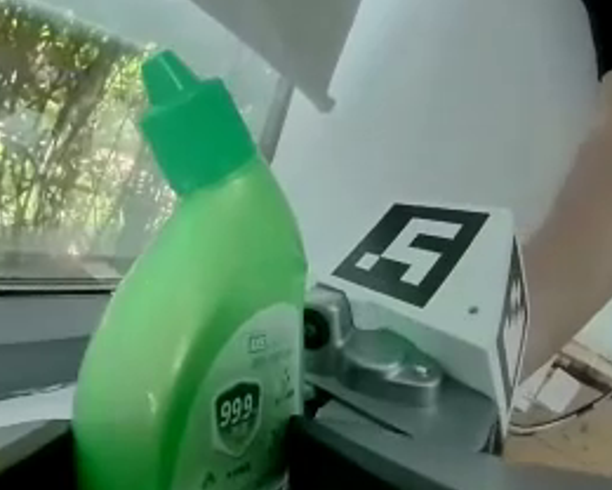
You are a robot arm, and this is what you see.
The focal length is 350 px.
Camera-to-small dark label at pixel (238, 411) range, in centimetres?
6.8
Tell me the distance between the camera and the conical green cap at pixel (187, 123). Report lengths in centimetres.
6.5
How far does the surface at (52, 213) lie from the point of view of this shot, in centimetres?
32.4
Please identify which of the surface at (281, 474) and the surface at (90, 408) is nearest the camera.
surface at (90, 408)
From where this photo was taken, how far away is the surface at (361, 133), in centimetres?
51.5
